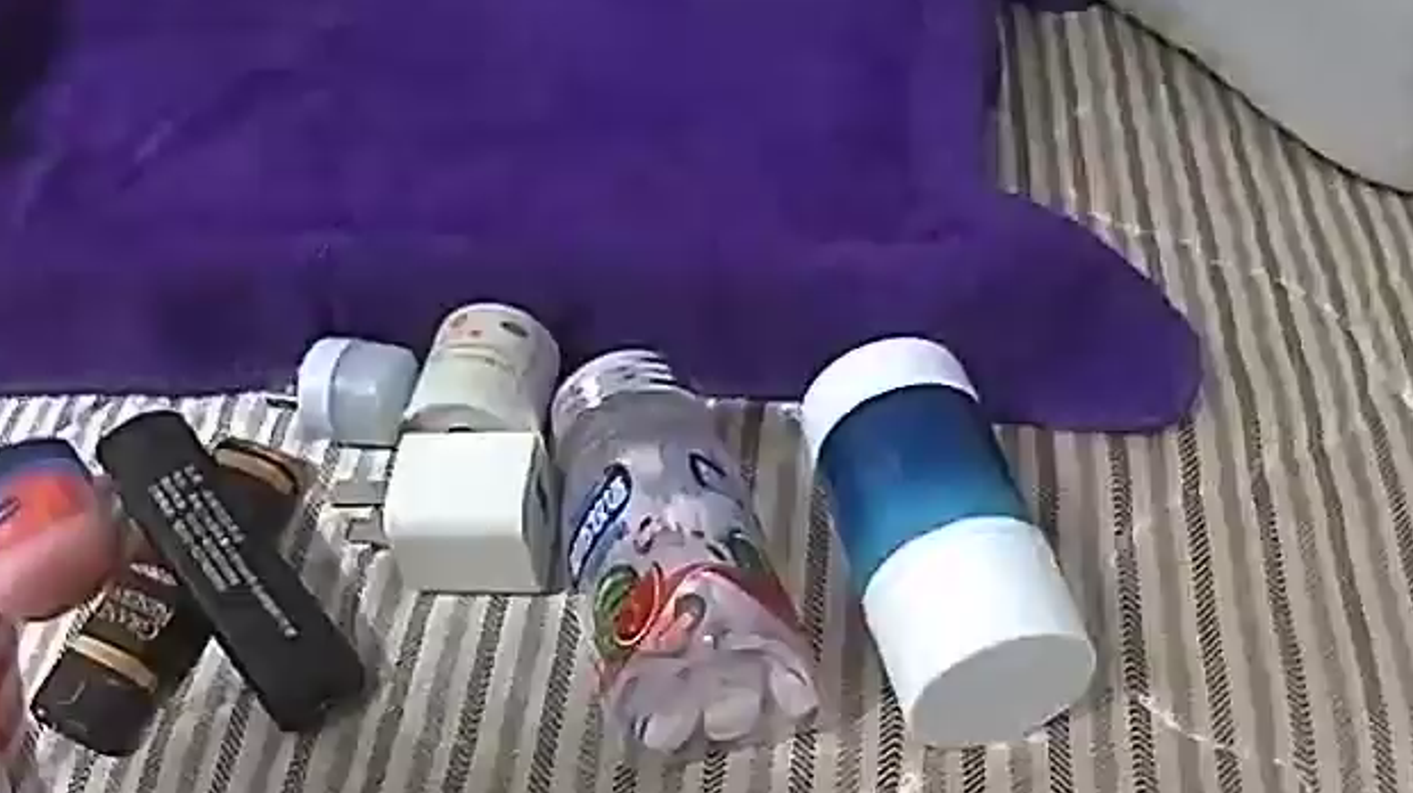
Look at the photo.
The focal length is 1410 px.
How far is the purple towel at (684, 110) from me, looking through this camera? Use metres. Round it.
0.38 metres
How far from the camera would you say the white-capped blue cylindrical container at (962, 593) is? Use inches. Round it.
9 inches
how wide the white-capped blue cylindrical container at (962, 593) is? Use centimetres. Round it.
3 centimetres
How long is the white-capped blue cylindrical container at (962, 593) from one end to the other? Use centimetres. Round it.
8 centimetres
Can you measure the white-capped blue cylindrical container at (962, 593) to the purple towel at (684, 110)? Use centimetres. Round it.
20 centimetres
